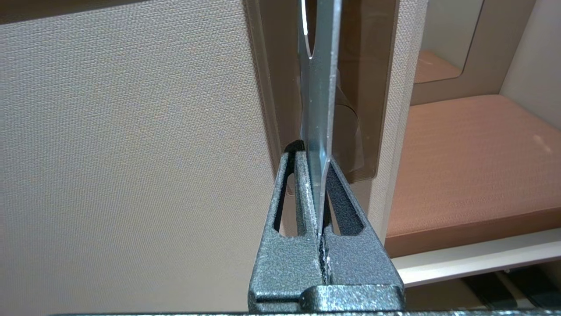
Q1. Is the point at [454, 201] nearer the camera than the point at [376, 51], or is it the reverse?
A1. The point at [376, 51] is nearer the lens.

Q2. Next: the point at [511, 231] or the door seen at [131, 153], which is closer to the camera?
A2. Looks like the door seen at [131, 153].

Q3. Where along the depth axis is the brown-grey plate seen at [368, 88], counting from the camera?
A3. Estimated at 16 cm.

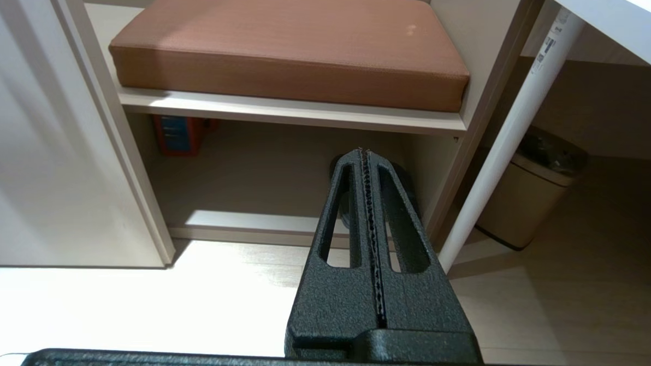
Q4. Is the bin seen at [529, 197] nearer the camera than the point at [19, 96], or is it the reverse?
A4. The point at [19, 96] is nearer the lens.

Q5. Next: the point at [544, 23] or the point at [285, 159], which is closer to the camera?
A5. Looks like the point at [544, 23].

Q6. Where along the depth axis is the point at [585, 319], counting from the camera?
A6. Estimated at 87 cm.

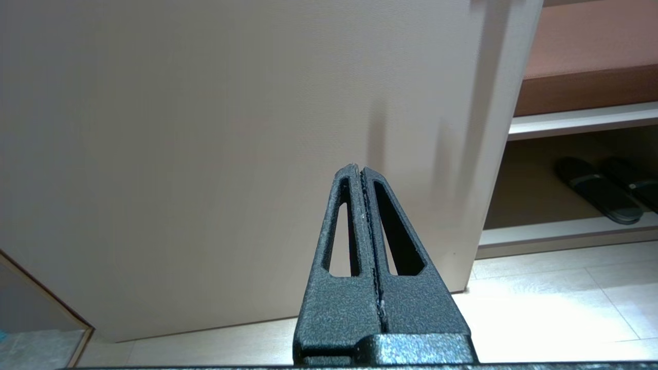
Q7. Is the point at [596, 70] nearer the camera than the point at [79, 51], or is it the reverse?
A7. The point at [79, 51] is nearer the lens.

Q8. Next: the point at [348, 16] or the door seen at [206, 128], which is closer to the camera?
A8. Looks like the point at [348, 16].

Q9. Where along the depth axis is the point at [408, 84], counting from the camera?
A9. Estimated at 49 cm.

